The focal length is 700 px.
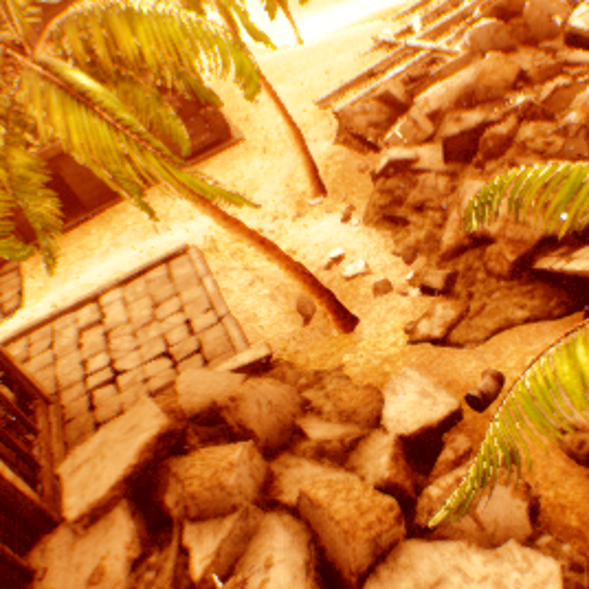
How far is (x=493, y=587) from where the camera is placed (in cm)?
1085

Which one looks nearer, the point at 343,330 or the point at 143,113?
the point at 143,113

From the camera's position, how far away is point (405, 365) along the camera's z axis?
16.3 m

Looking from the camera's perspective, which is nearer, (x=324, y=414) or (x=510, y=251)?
(x=324, y=414)

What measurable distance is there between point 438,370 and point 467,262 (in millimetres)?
3554

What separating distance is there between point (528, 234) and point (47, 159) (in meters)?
20.8

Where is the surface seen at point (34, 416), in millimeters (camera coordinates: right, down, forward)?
(-6649, 3313, 19491)

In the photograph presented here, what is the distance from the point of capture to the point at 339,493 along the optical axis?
11.9 meters

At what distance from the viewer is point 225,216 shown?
17.5 m

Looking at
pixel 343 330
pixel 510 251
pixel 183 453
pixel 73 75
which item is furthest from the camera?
pixel 343 330

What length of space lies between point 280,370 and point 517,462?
11.5 m

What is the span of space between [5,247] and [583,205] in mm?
12059

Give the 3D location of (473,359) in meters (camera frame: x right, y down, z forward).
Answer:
(4.13, 1.51, 15.52)

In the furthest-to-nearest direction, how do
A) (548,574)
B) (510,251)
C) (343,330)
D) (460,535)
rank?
(343,330) > (510,251) > (460,535) > (548,574)

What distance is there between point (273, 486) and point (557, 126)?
42.1 ft

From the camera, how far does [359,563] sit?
11241mm

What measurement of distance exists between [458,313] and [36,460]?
10.6 meters

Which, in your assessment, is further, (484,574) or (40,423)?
(40,423)

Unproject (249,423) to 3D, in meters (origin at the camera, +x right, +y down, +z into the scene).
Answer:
(-0.84, 2.68, 14.49)

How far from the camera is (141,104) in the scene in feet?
50.0

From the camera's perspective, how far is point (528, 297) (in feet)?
53.0

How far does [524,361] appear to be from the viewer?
1494 cm

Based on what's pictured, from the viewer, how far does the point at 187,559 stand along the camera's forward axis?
1244 centimetres
